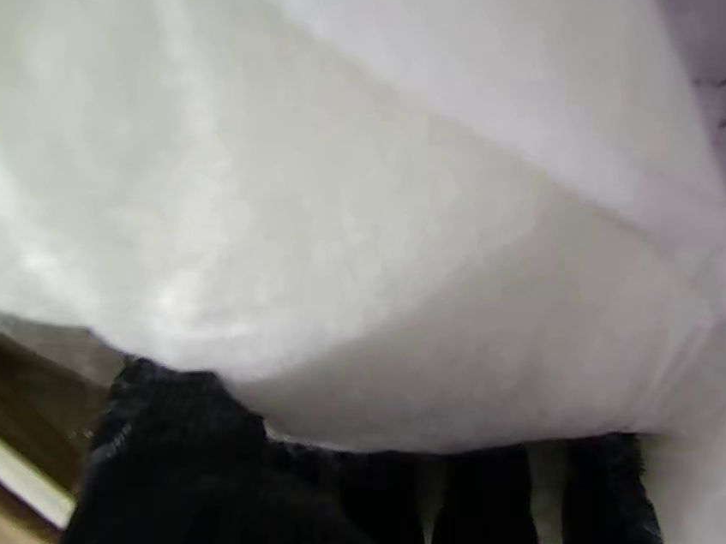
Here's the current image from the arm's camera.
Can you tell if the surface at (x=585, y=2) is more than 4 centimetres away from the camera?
Yes.
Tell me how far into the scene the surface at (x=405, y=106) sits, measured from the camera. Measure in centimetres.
~8.1 centimetres.
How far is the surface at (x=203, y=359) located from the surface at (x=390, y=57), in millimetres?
~60 millimetres.
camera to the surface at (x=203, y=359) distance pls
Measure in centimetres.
~8.2 centimetres.
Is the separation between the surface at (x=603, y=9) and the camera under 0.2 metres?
Yes.
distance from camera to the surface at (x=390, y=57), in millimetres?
~80 millimetres.
